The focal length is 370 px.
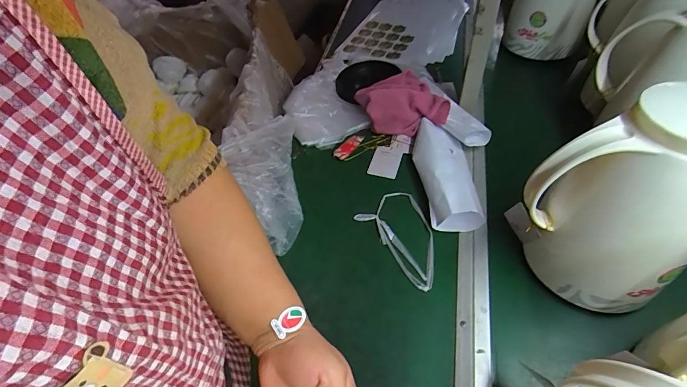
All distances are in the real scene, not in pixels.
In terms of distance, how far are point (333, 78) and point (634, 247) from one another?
625 millimetres

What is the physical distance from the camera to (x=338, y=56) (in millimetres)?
892

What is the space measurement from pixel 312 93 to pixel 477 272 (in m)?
0.485

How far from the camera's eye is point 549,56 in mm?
820

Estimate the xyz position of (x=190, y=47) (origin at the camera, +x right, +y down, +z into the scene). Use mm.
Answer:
(-448, -429, 1082)

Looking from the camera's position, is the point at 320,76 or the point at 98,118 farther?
the point at 320,76

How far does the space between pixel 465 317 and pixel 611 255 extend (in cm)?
17.7

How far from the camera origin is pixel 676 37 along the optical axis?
482 millimetres

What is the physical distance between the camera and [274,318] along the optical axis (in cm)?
32.4

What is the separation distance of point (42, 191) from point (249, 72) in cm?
57.2

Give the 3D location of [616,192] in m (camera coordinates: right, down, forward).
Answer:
(0.270, -0.001, 0.368)

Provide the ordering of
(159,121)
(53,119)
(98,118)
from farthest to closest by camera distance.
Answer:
(159,121) > (98,118) > (53,119)

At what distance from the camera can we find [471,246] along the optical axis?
542 mm

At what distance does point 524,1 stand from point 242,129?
77.0cm

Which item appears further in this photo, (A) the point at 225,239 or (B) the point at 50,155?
(A) the point at 225,239

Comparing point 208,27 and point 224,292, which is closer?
point 224,292

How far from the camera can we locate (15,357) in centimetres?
12.9

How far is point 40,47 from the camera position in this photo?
0.565ft

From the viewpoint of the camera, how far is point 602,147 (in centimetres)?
34.5

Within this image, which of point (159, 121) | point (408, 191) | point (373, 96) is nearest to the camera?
point (159, 121)

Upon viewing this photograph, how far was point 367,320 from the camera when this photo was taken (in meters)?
0.490

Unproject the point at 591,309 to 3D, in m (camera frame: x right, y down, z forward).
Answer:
(0.306, 0.143, 0.458)

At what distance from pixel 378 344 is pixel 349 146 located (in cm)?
34.9
